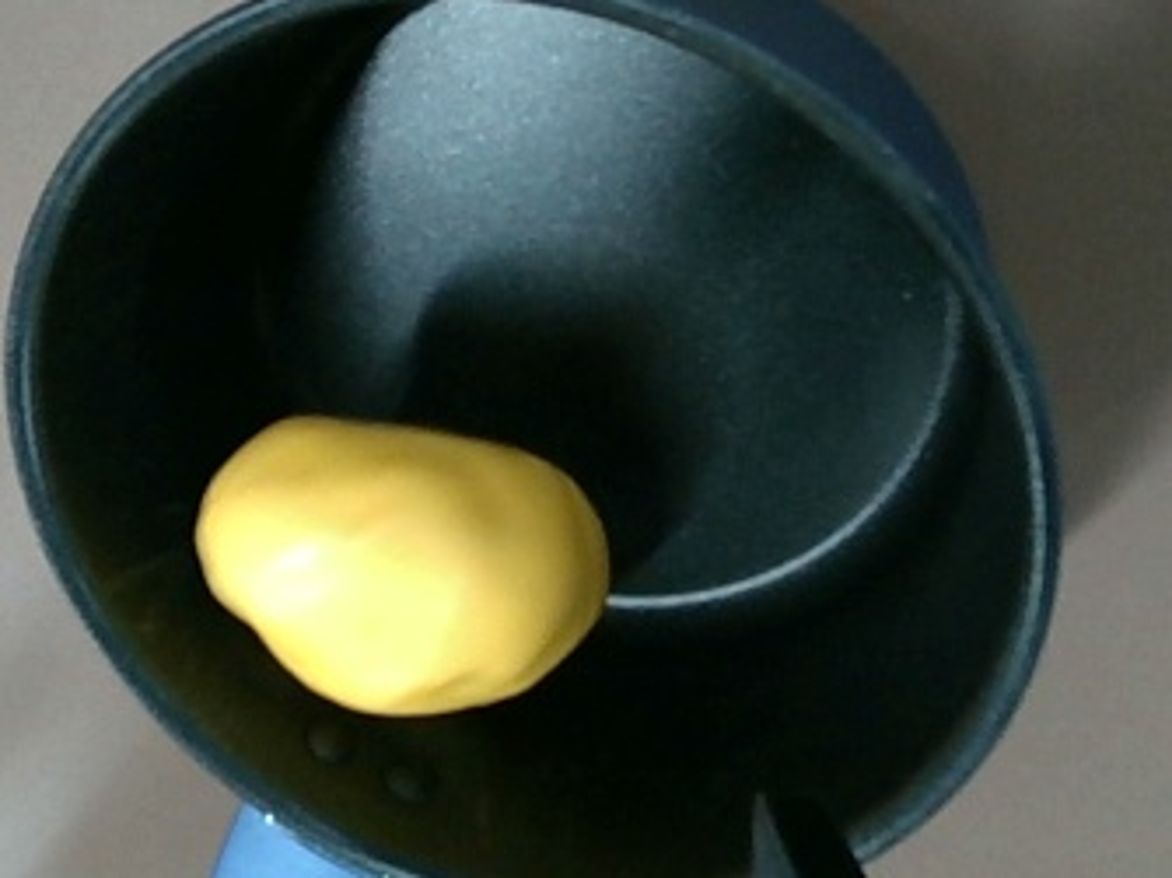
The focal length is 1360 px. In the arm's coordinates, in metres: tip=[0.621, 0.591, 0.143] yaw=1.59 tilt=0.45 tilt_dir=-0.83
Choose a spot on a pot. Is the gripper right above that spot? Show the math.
Pot: pixel (676, 271)
Spot straight below the gripper: (618, 370)
Gap right in the picture ≈ 0.010 m
Gap up in the picture ≈ 0.023 m
Picture right, in the arm's axes = (cos(yaw), sin(yaw)) = (cos(1.59), sin(1.59)) = (-0.019, 1.000)
Picture up, in the arm's axes = (-sin(yaw), cos(yaw)) = (-1.000, -0.019)
Move = gap right * picture right + gap up * picture up = 0.010 * (-0.019, 1.000) + 0.023 * (-1.000, -0.019) = (-0.023, 0.010) m
New position = tip + move = (0.621, 0.591) + (-0.023, 0.010) = (0.598, 0.601) m
Distance to move = sqrt((-0.023)^2 + 0.010^2) = 0.025 m
Lined up (within 0.02 m)? 0.025 >= 0.02, so no
